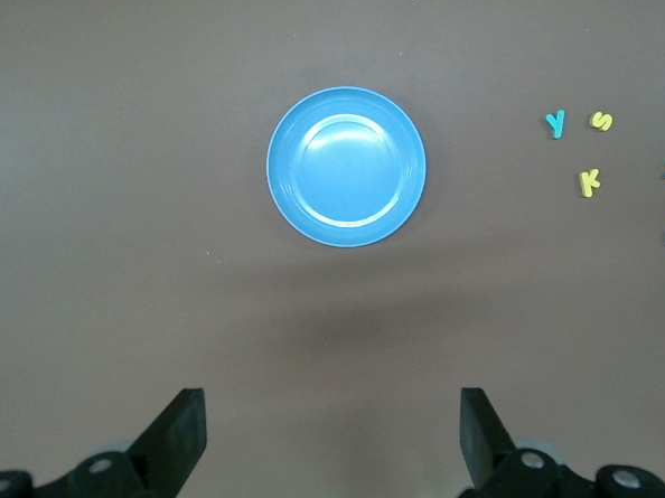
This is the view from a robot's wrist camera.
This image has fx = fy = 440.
| the blue plate @ (346, 167) forward separation from the gripper tips along the gripper's pointing direction | 40.0 centimeters |
